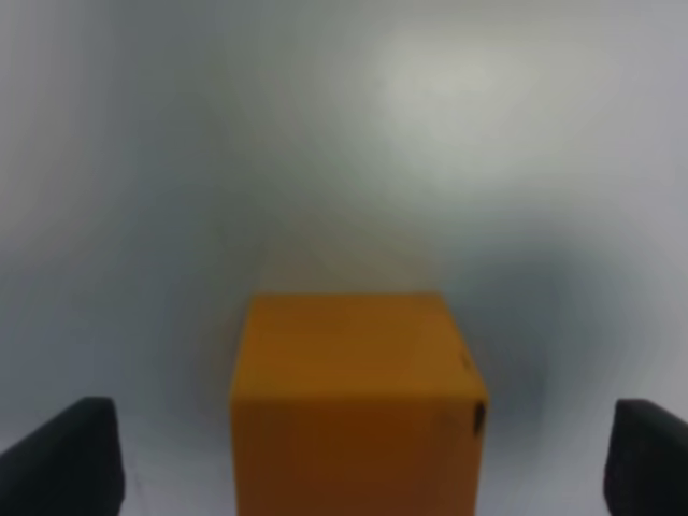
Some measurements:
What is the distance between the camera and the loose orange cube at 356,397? About 11.0 cm from the camera.
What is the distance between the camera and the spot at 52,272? About 15.0 cm from the camera.
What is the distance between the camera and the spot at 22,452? About 9.8 cm from the camera.
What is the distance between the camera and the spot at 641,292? About 15.0 cm from the camera.
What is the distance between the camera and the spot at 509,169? About 14.0 cm from the camera.
